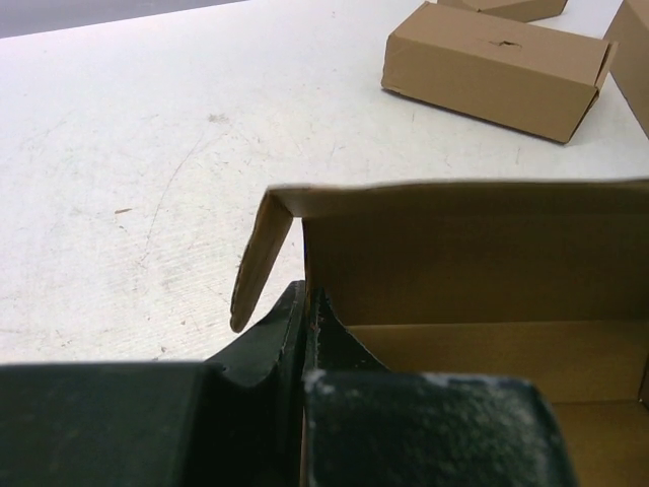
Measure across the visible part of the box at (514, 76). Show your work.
Physical span ≈ 17.7 cm
Endpoints: (386, 49), (597, 94)
Span in pixels = √((597 − 386)² + (94 − 49)²) = 216 px
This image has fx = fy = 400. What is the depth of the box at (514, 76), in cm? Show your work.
Depth = focal length × physical span / span in pixels = 400 × 17.7 / 216 = 32.8 cm
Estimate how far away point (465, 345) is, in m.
0.205
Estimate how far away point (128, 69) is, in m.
0.433
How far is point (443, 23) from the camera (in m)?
0.367
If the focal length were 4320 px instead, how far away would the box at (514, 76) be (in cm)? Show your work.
Depth = focal length × physical span / span in pixels = 4320 × 17.7 / 216 = 354.0 cm
